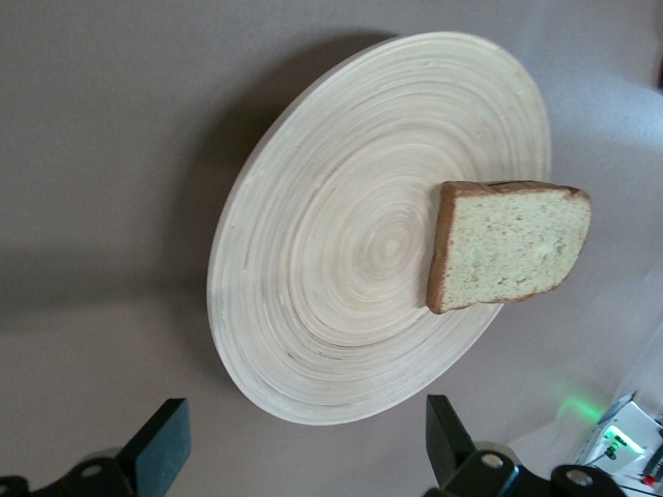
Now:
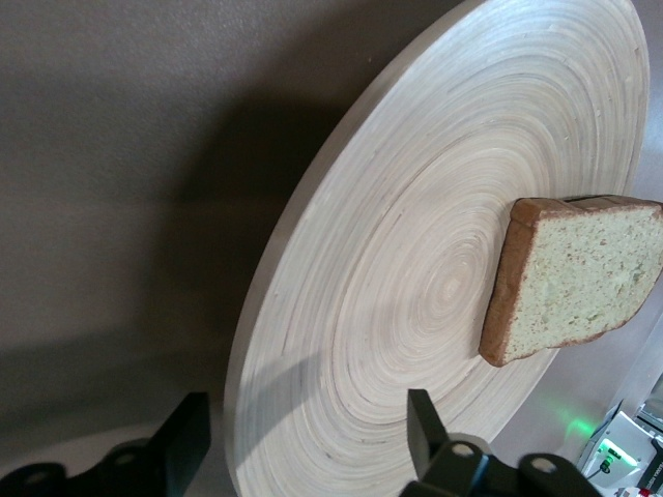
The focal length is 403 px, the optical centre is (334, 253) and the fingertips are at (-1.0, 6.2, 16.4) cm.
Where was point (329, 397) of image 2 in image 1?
[288, 312]
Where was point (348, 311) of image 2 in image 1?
[299, 251]
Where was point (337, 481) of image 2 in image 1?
[297, 375]
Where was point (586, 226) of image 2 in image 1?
[501, 204]
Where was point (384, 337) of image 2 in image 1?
[333, 277]
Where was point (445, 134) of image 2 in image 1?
[362, 134]
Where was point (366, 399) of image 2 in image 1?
[321, 321]
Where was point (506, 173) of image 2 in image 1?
[428, 162]
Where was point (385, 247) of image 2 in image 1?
[325, 210]
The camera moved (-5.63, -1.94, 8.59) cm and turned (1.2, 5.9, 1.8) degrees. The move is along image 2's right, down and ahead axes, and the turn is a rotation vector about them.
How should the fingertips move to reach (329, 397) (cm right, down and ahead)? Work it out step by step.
Same point in image 1: (288, 312)
Lens distortion: small
With the camera's turn undone = (288, 312) rotated by (-1.2, -5.9, -1.8) degrees = (247, 324)
Disparity in x = 247 − 329 = -82 px
Pixels from centre = 247 − 334 = -87 px
Depth = (focal length × move right − pixels from centre × move ahead) ÷ disparity = (403 × (-5.63) − (-87) × 8.59) ÷ (-82) = (-2268.89 − (-747.33)) ÷ (-82) = -1521.56 ÷ (-82) = 18.6 cm
Right of the camera = (x − centre x) × depth ÷ focal length = (329 − 334) × 18.6 ÷ 403 = -0.2 cm
Down from the camera = (y − centre y) × depth ÷ focal length = (397 − 253) × 18.6 ÷ 403 = 6.6 cm
From the fingertips = (right, down, depth) − fingertips = (-0.2, 6.6, 18.6) − (-1.0, 6.2, 16.4) = (0.8, 0.4, 2.2) cm
Would the fingertips close on that exact spot? no
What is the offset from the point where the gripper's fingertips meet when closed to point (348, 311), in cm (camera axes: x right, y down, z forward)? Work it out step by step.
Same point in image 1: (299, 251)
Lens distortion: small
With the camera's turn undone = (299, 251) rotated by (-1.2, -5.9, -1.8) degrees = (257, 261)
Disparity in x = 257 − 348 = -91 px
Pixels from centre = 257 − 334 = -77 px
Depth = (focal length × move right − pixels from centre × move ahead) ÷ disparity = (403 × (-5.63) − (-77) × 8.59) ÷ (-91) = (-2268.89 − (-661.43)) ÷ (-91) = -1607.46 ÷ (-91) = 17.7 cm
Right of the camera = (x − centre x) × depth ÷ focal length = (348 − 334) × 17.7 ÷ 403 = 0.6 cm
Down from the camera = (y − centre y) × depth ÷ focal length = (311 − 253) × 17.7 ÷ 403 = 2.5 cm
From the fingertips = (right, down, depth) − fingertips = (0.6, 2.5, 17.7) − (-1.0, 6.2, 16.4) = (1.6, -3.7, 1.3) cm
Would the fingertips close on that exact spot? no
